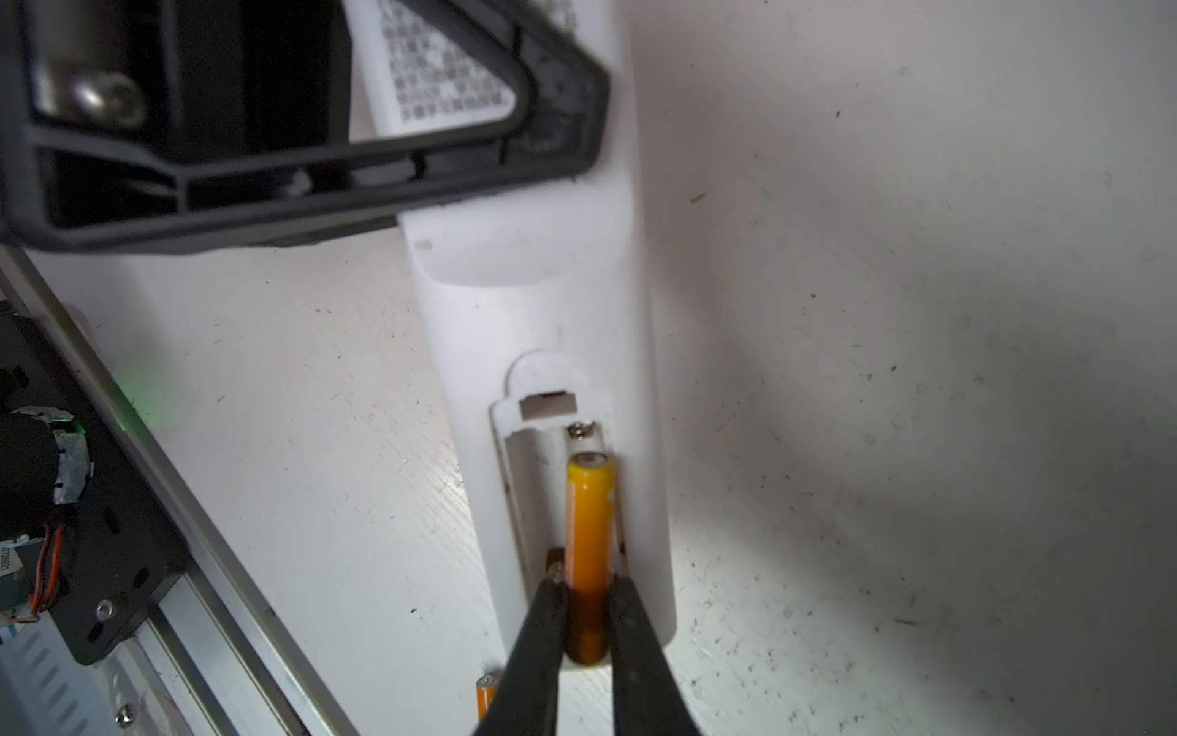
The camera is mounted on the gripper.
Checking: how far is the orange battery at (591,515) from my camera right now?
86mm.
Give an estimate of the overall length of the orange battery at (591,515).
43mm.
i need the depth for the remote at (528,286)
80mm.
